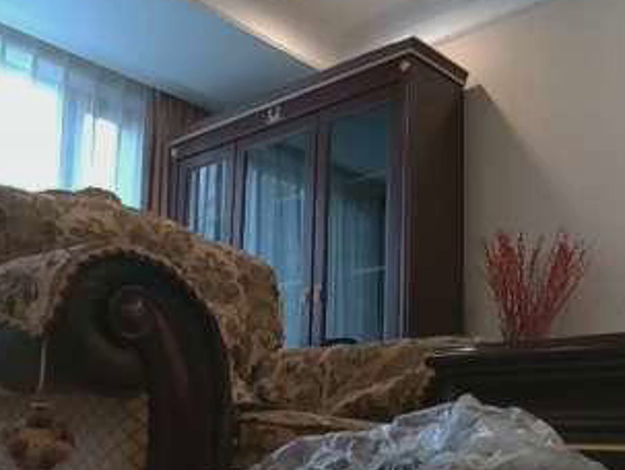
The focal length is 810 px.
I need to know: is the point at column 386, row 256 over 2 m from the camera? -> yes
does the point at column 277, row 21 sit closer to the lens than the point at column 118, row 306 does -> no
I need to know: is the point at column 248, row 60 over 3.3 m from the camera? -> yes
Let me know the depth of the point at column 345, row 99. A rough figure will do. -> 3.7 m
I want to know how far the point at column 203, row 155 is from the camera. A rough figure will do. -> 4.3 m
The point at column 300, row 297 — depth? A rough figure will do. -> 3.6 m
